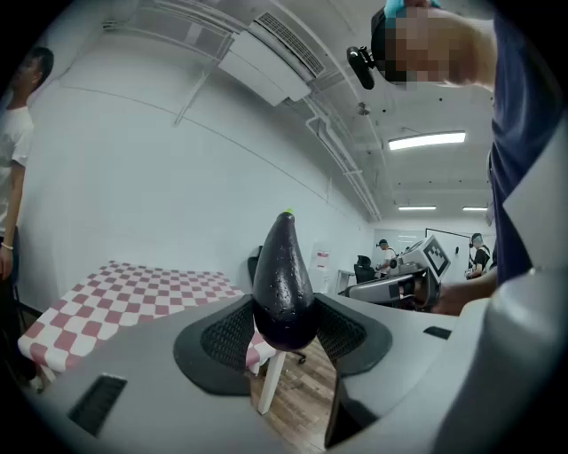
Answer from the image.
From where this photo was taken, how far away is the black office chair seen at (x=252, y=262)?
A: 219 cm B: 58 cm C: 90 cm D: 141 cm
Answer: D
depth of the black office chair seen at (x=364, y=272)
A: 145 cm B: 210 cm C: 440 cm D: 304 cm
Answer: B
